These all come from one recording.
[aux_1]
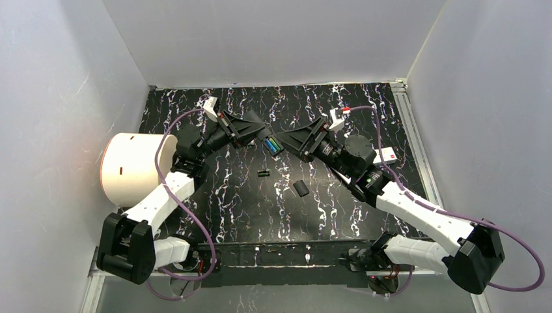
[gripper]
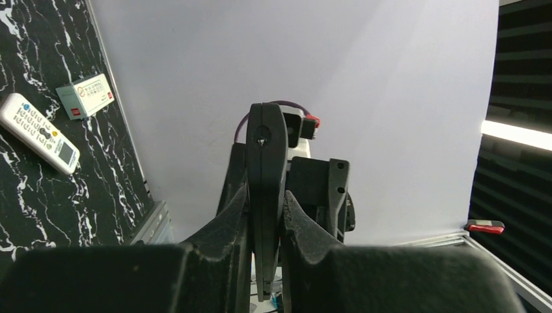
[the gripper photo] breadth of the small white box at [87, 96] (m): 0.060
